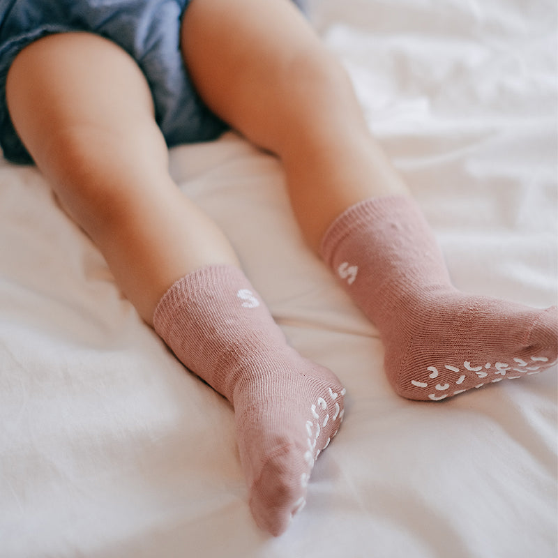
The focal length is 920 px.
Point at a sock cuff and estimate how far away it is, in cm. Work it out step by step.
Pixel: (365, 219)
Edges: (320, 243), (411, 197)
Size in pixels = √((411 − 320)² + (243 − 197)²) = 102 px
True size ≈ 6.9 cm
Distance = focal length × true size ÷ size in pixels = 920 × 6.9 ÷ 102 = 62.2 cm
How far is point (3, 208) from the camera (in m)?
0.687
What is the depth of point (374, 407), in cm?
58.7
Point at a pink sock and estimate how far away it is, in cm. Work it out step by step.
Pixel: (254, 385)
Edges: (197, 272), (304, 502)
Size in pixels = √((304 − 197)² + (502 − 272)²) = 254 px
True size ≈ 15.7 cm
Distance = focal length × true size ÷ size in pixels = 920 × 15.7 ÷ 254 = 56.9 cm
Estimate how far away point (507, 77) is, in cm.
76.2
